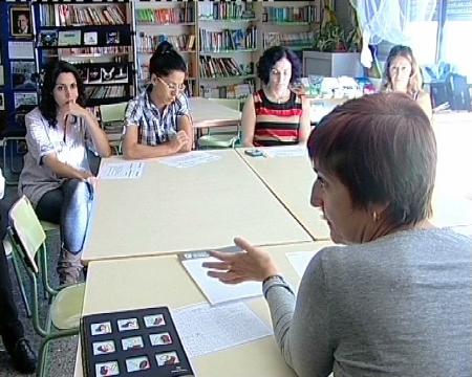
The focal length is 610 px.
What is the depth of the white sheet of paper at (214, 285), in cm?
151.5
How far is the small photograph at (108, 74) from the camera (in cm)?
652.3
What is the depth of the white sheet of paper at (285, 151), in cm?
312.5
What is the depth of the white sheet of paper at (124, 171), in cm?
276.0
